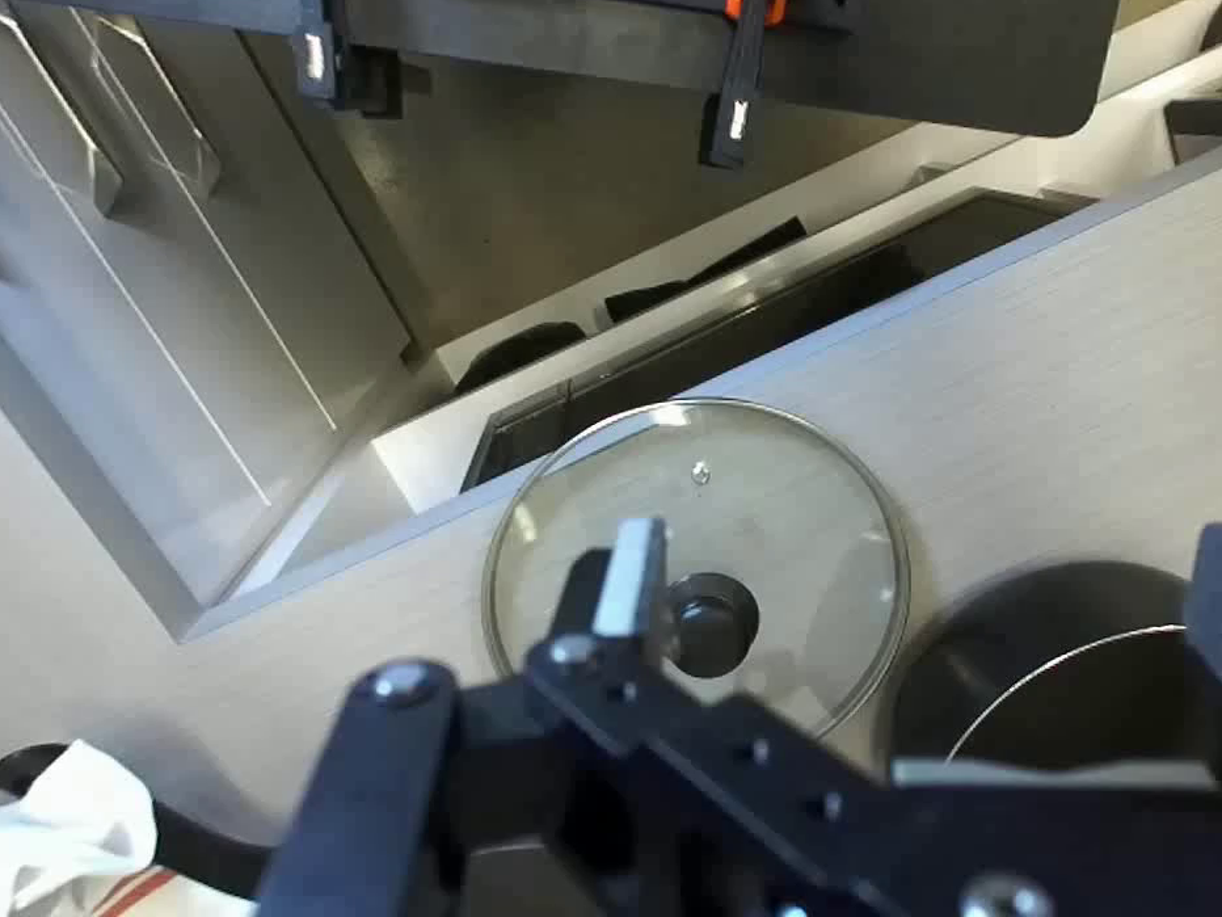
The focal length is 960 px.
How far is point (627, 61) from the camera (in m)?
0.520
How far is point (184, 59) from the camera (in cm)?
100.2
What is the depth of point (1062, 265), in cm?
53.5
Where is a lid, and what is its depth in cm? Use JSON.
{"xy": [787, 547], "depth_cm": 56.1}
